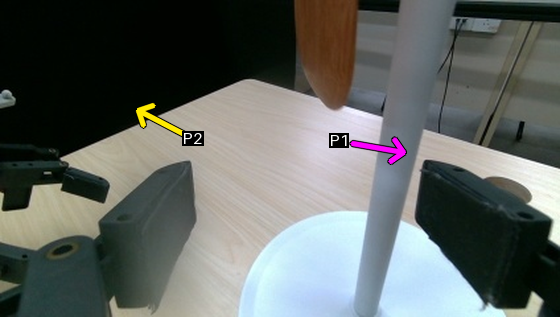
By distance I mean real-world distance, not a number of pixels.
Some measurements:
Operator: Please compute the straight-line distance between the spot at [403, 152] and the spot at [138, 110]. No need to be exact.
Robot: It's about 948 millimeters.
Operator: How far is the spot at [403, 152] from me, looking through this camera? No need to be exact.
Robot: Estimated at 135 millimeters.
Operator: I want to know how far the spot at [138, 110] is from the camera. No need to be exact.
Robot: Looks like 918 millimeters.
